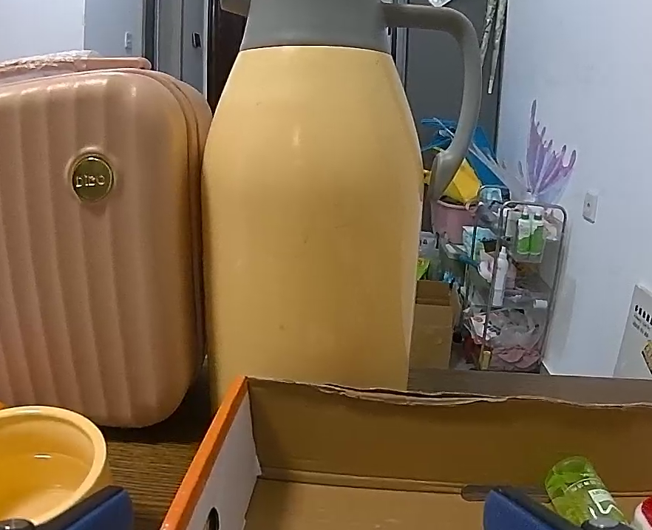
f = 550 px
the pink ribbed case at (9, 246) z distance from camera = 12 in.
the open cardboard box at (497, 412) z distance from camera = 11 in.
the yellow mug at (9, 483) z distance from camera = 9 in.
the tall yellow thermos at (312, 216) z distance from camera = 12 in.
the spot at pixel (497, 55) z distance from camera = 103 in.
